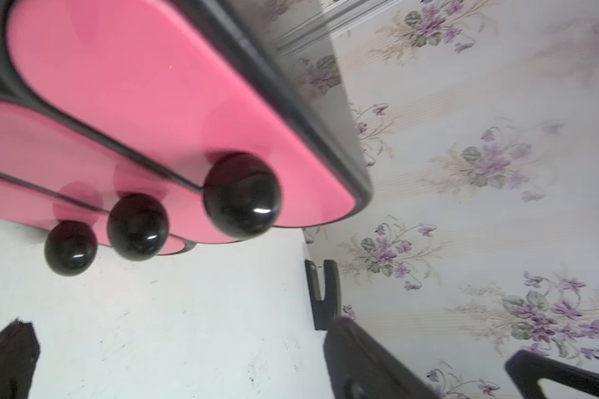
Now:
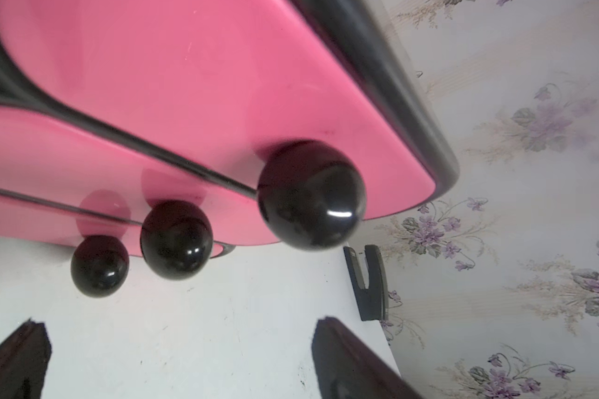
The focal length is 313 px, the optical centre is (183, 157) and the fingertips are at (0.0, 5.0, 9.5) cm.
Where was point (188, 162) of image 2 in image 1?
[152, 162]
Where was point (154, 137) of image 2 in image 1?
[125, 139]
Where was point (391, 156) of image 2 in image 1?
[306, 172]
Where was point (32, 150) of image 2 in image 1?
[22, 139]
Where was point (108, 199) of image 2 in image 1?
[83, 189]
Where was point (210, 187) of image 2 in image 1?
[169, 184]
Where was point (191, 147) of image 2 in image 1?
[154, 149]
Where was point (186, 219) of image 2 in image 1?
[147, 210]
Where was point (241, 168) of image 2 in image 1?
[192, 168]
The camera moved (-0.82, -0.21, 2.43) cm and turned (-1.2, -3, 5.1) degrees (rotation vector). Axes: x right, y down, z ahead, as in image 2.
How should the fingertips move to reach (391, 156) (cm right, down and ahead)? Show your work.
In image 1: (306, 172)
Lens distortion: small
Corrected for the turn = (306, 172) rotated by (1.2, 3, -5.1) degrees = (326, 154)
Disparity in x = 326 - 391 = -65 px
Pixels from centre = 326 - 183 = 143 px
Depth = (focal length * move right - pixels from centre * move ahead) / disparity = (313 * (-0.82) - 143 * 2.43) / (-65) = (-256.66 - 347.49) / (-65) = -604.15 / (-65) = 9.3 cm
Right of the camera = (x - centre x) * depth / focal length = (391 - 183) * 9.3 / 313 = 6.2 cm
Down from the camera = (y - centre y) * depth / focal length = (156 - 157) * 9.3 / 313 = 0.0 cm
Offset = (right, down, depth) - fingertips = (6.2, 0.0, 9.3) - (0.0, 5.0, 9.5) = (6.2, -5.0, -0.2) cm
If I closed now, would that point be between the fingertips? no
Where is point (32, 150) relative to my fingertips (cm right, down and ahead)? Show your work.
In image 1: (22, 139)
Lens distortion: small
Corrected for the turn = (22, 139) rotated by (1.2, 3, -5.1) degrees = (41, 146)
Disparity in x = 41 - 32 = 9 px, too small to triangulate
Depth ≈ 8.8 cm
Right of the camera = (x - centre x) * depth / focal length = (32 - 183) * 8.8 / 313 = -4.2 cm
Down from the camera = (y - centre y) * depth / focal length = (150 - 157) * 8.8 / 313 = -0.2 cm
Offset = (right, down, depth) - fingertips = (-4.2, -0.2, 8.8) - (0.0, 5.0, 9.5) = (-4.2, -5.2, -0.7) cm
If I closed now, would that point be between the fingertips? no
